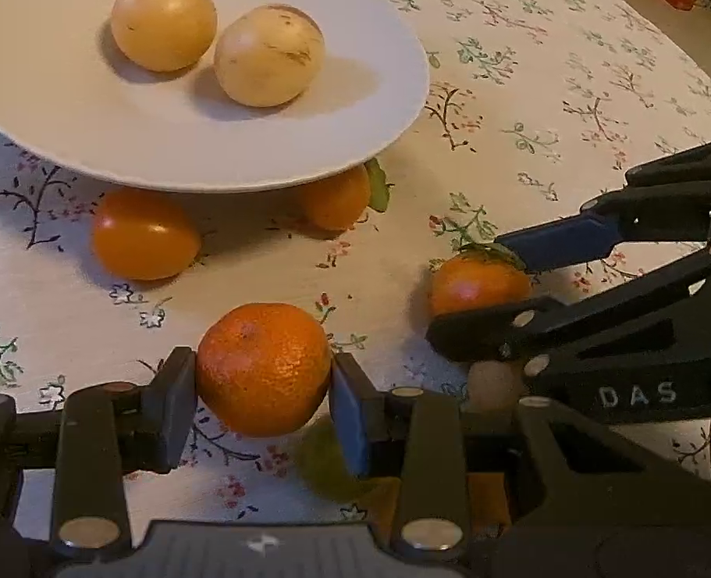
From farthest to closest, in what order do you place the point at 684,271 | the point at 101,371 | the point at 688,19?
the point at 688,19 > the point at 101,371 > the point at 684,271

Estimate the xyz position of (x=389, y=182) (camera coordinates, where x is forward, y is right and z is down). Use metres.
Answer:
(0.255, 0.015, -0.047)

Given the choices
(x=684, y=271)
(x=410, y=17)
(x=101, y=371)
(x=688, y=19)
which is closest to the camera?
(x=684, y=271)

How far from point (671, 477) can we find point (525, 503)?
23 mm

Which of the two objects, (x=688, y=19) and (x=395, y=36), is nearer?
(x=395, y=36)

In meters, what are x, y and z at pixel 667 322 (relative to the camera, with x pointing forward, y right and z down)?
(0.124, 0.075, 0.010)

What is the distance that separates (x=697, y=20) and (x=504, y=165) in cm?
186.5

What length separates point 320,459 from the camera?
17.0cm

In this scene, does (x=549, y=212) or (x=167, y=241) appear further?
(x=549, y=212)

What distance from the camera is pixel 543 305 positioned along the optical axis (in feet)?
0.555

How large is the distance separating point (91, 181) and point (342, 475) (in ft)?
0.484

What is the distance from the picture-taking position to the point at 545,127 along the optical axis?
1.016 feet

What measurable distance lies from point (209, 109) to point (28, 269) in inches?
4.28

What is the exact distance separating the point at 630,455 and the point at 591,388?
0.165ft

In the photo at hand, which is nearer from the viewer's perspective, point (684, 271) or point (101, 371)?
point (684, 271)

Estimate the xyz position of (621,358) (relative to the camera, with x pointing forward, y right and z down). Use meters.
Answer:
(0.124, 0.062, 0.017)

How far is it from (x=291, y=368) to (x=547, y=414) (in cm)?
6.5

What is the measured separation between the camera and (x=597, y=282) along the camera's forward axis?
9.97 inches

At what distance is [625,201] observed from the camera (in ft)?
0.632

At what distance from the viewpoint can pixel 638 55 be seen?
1.390 feet

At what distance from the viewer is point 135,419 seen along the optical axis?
10.2cm

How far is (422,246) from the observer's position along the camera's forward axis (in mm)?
242

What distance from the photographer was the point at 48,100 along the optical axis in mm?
196
